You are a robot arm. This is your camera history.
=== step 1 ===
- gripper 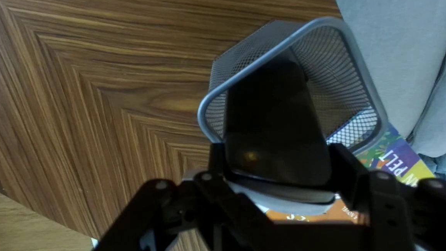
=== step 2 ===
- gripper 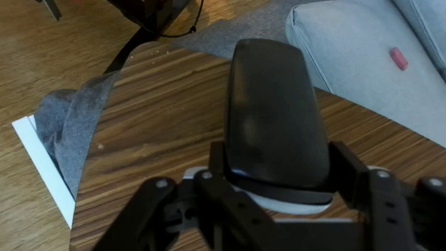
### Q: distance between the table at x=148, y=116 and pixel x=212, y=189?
146mm

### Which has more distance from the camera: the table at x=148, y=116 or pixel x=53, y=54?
pixel x=53, y=54

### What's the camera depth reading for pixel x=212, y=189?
106mm

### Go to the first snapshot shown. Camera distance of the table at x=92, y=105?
271mm

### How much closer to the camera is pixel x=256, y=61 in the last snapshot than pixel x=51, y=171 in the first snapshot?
103mm

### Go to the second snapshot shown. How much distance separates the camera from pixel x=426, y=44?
702mm

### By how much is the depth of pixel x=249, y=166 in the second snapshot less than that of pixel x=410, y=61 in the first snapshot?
496mm

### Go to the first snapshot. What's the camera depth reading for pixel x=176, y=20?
239mm

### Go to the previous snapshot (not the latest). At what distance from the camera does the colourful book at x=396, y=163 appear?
294mm

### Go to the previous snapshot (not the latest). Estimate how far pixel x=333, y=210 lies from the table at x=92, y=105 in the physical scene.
283mm

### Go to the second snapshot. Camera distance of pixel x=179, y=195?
114mm

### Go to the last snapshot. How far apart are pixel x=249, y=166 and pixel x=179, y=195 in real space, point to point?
42mm

